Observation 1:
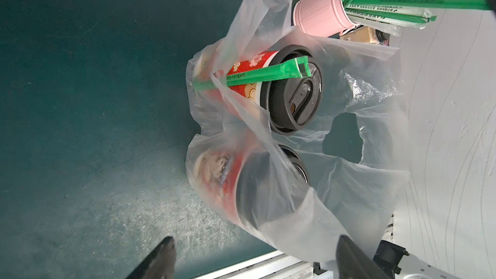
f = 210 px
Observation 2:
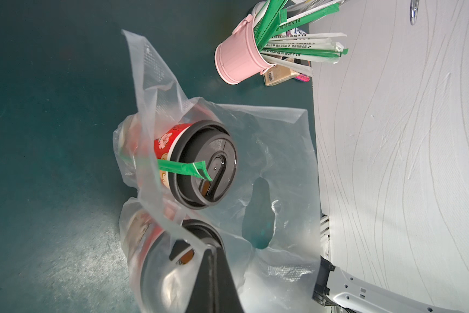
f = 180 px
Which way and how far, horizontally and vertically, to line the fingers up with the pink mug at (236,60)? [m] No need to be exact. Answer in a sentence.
Pointing the fingers straight at the pink mug at (236,60) calls for a shift of 0.05 meters right and 0.09 meters up.

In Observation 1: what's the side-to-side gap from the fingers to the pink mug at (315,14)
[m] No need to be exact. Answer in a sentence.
The horizontal offset in the image from the tool tip to the pink mug at (315,14) is 0.12 meters right.

